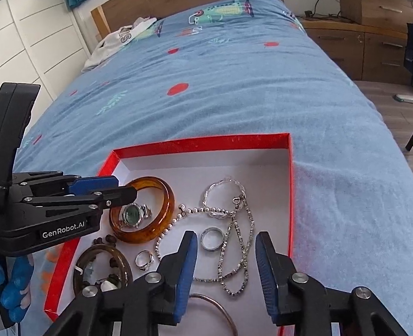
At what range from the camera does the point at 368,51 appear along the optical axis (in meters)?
0.951

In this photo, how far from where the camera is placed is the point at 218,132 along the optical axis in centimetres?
25.4

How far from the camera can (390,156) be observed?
16.9cm

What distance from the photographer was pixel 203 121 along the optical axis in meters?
0.279

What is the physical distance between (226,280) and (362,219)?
0.119m

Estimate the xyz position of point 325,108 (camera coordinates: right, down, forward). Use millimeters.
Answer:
(153, -81, 240)

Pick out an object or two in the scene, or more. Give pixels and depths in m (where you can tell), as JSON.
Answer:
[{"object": "plain silver ring", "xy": [211, 238]}, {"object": "red box", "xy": [285, 140], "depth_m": 0.165}, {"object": "stone-set ring", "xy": [144, 260]}, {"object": "brown bangle", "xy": [102, 270]}, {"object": "small green-faced watch", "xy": [134, 215], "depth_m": 0.193}]

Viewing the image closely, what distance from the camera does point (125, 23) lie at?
1.444 m

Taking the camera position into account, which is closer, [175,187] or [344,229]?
[344,229]

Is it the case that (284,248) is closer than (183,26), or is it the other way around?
(284,248)

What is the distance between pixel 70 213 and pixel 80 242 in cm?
10.2

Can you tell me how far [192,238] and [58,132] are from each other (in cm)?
58.6

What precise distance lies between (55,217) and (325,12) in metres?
1.865

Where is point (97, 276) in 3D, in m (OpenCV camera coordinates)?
(-0.111, 0.104, 0.173)

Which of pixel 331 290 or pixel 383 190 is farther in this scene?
pixel 383 190

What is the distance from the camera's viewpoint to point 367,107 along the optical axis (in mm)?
240

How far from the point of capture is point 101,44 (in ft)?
4.284

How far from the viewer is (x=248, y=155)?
0.192 meters
